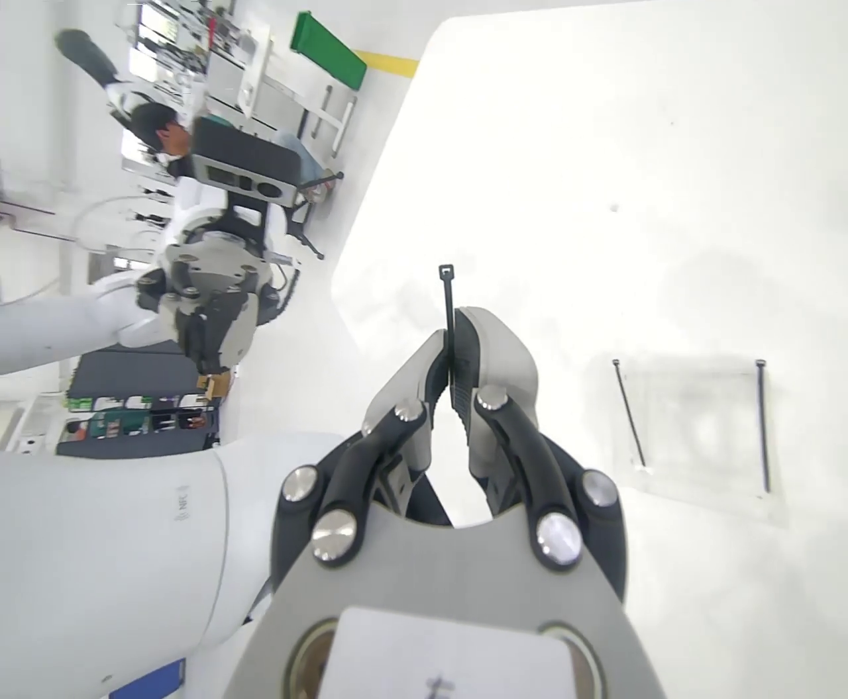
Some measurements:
[request] For a 0.12 metres opening, is the green bin at column 313, row 42 narrow enough? (Y/N)
[reply] N
